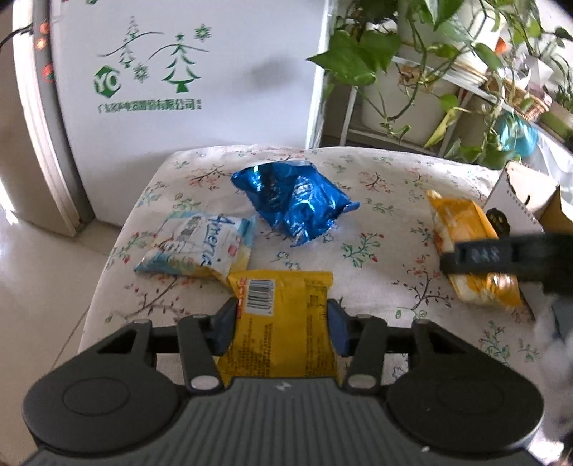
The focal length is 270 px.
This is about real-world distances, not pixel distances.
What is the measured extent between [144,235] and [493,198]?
348 millimetres

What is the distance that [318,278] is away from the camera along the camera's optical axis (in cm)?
15.6

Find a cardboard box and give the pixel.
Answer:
(519, 200)

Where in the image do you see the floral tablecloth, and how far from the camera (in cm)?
(387, 287), 18.6 cm

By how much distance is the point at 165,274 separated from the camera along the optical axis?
17.9cm

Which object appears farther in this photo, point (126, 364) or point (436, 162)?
point (436, 162)

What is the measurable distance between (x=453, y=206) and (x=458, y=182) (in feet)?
0.664

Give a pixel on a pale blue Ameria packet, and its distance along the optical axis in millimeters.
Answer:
(197, 247), 177 millimeters

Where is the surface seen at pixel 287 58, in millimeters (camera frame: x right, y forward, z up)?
(5, 260, 213)

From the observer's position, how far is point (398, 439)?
0.039m

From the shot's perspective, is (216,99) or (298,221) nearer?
(298,221)

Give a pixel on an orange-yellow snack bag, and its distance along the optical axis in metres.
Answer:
(461, 226), 0.193 metres

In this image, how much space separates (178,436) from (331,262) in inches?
6.75

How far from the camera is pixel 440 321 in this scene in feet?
0.544

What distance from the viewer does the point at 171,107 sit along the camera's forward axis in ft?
1.077

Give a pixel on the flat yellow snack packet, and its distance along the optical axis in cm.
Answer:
(280,322), 13.2 cm

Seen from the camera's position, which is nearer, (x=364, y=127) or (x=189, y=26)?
(x=189, y=26)

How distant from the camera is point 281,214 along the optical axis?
200 millimetres

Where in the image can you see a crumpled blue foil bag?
[293,204]

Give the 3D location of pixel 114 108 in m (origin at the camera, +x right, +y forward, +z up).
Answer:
(-0.281, 0.341, 0.222)

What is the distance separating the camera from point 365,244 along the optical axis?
0.717 ft

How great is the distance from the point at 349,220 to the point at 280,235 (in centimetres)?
7.0

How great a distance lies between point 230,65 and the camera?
275 millimetres
